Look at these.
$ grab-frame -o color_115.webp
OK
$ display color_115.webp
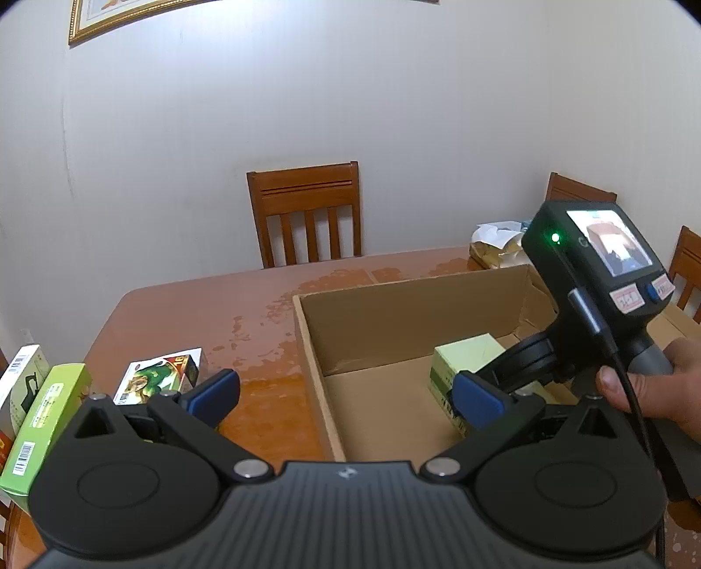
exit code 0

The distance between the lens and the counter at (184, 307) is 513 millimeters.
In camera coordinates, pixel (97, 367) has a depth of 365 millimeters.
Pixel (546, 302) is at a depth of 315 millimeters.
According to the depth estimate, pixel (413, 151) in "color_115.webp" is 1088 millimeters from the camera.
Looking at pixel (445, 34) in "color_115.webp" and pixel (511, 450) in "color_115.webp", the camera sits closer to pixel (511, 450) in "color_115.webp".
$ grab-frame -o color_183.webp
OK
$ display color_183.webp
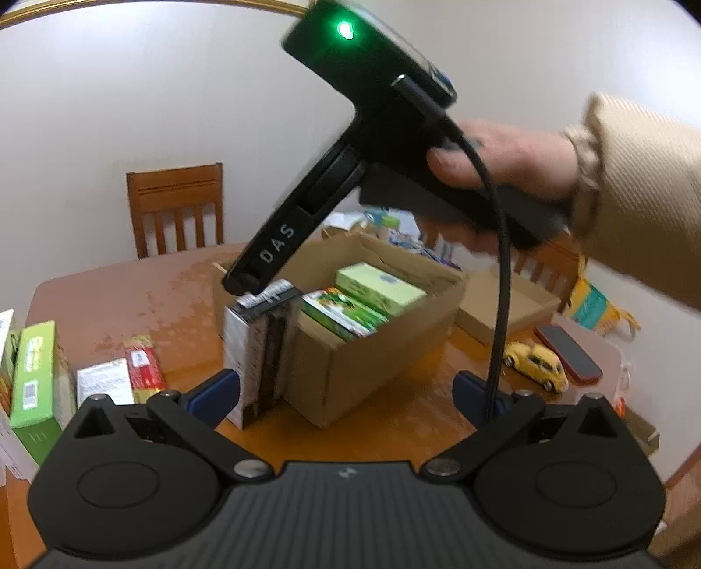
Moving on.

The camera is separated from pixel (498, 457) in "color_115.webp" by 61 millimeters.
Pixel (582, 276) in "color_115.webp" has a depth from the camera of 137 millimeters.
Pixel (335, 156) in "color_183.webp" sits 144 millimeters from the camera.
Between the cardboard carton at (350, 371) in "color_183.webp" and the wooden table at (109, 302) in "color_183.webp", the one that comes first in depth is the cardboard carton.
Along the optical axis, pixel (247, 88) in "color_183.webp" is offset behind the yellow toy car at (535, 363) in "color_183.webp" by 584 millimeters.
